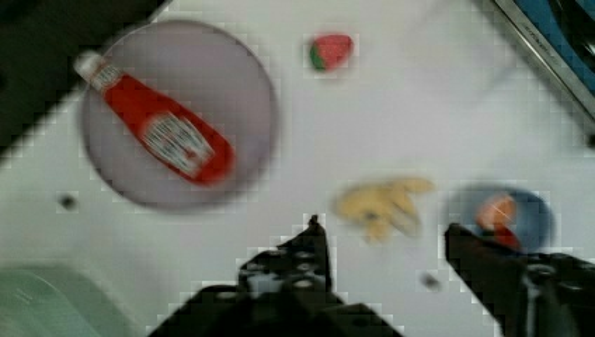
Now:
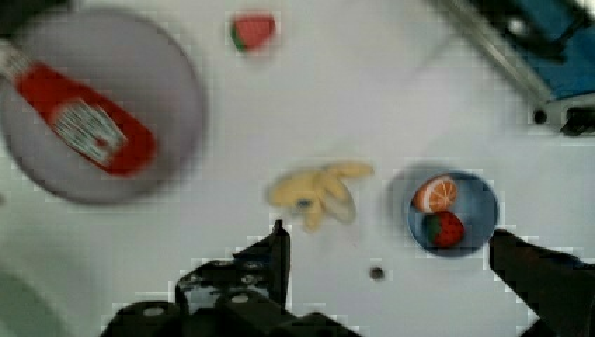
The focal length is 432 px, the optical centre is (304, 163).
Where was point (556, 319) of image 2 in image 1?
on the gripper
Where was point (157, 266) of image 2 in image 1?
[74, 219]
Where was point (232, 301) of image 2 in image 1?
on the gripper
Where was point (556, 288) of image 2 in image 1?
on the gripper
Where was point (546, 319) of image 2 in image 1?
on the gripper
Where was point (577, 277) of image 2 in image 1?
on the gripper
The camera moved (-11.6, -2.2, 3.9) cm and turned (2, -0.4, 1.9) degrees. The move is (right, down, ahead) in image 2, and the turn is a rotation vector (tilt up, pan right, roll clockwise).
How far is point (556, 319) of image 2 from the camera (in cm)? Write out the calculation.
In image 1: it moves with the camera, so can't triangulate
Depth by eye ≈ 12.7 cm
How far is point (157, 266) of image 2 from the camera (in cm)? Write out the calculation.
In image 1: (74, 219)
Lens distortion: small
Without the rotation = (74, 219) rotated by (-2, 0.4, -1.9) degrees = (79, 242)
Parallax in x = 79 − 157 = -78 px
Pixels from centre = 79 − 304 = -225 px
Depth = (focal length × move right − pixels from centre × move ahead) ÷ parallax = (432 × (-11.6) − (-225) × 3.9) ÷ (-78) = (-5011.2 − (-877.5)) ÷ (-78) = -4133.7 ÷ (-78) = 53.0 cm
